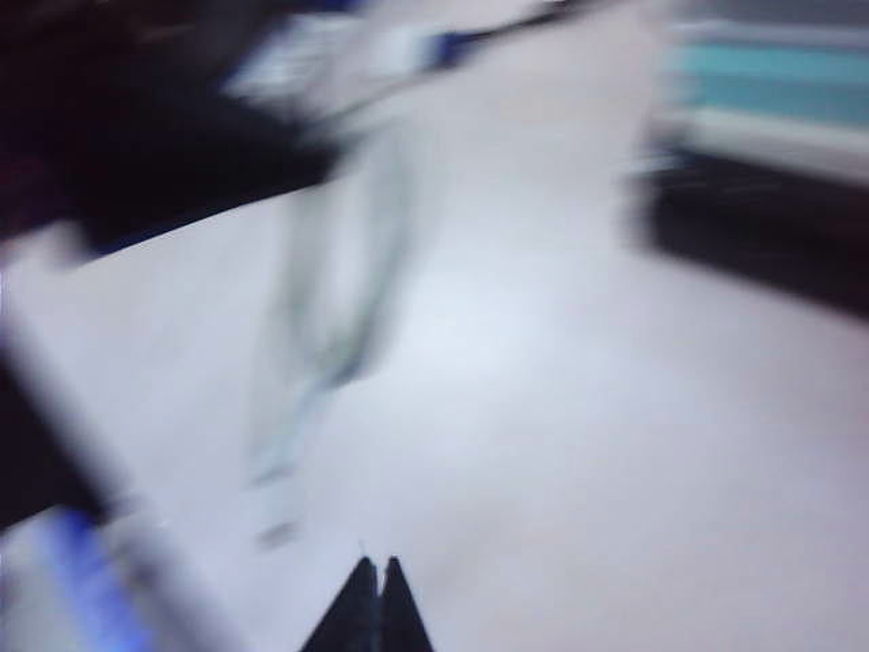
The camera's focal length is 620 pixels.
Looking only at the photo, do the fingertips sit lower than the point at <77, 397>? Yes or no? yes
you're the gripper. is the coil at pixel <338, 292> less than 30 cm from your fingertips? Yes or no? no
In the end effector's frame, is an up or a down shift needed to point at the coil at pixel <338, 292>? down
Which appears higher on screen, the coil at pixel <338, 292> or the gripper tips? the coil at pixel <338, 292>
